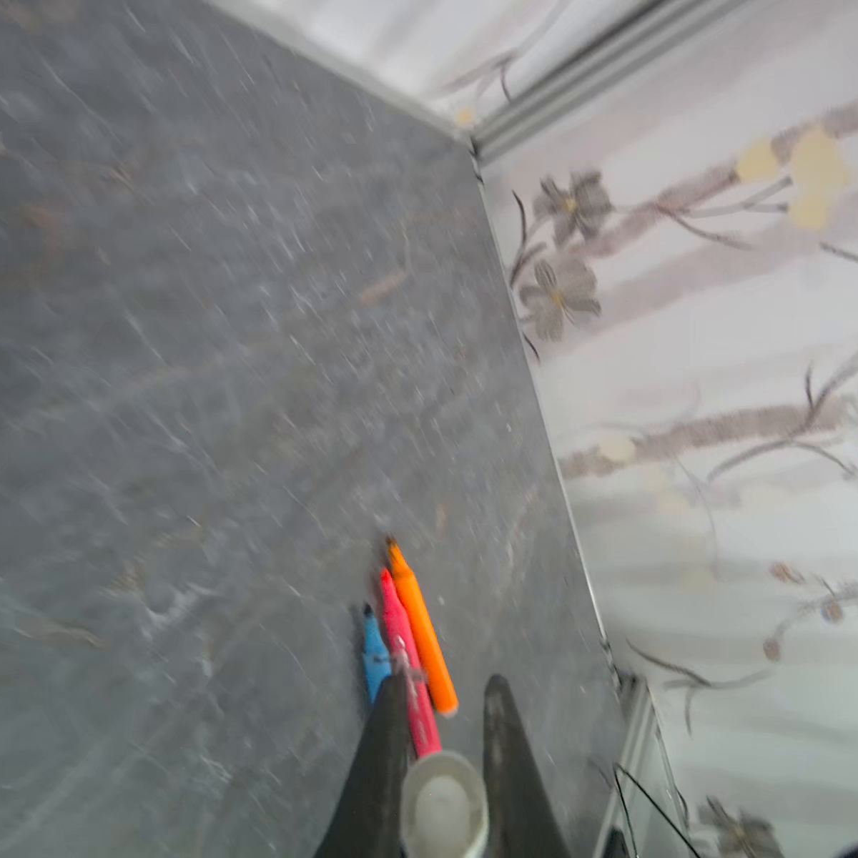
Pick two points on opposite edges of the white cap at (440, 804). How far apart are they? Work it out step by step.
Physical size ≈ 1.1 cm
Opposite edges: (401, 804), (487, 804)
Size in the image = 487 - 401 = 86 px
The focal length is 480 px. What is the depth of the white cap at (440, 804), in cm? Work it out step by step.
Depth = focal length · physical size / size in the image = 480 · 1.1 / 86 = 6.1 cm
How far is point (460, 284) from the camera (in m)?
0.48
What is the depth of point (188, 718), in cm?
20.4
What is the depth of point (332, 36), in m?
0.41
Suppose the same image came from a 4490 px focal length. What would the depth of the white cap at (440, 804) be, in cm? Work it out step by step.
Depth = focal length · physical size / size in the image = 4490 · 1.1 / 86 = 57.4 cm
